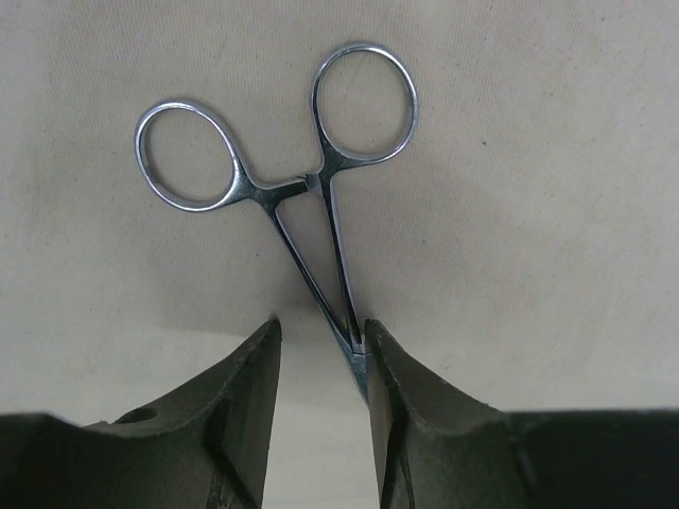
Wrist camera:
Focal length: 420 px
the depth at the surface at <465, 389>?
A: 0.10 meters
B: 0.06 meters
C: 0.18 meters
C
Depth order question: does the surface at <104, 442> come after the surface at <45, 214> going away from the camera?
A: No
B: Yes
A
does the surface at <363, 261> sit further than 0.06 meters away from the lens
A: Yes
B: No
A
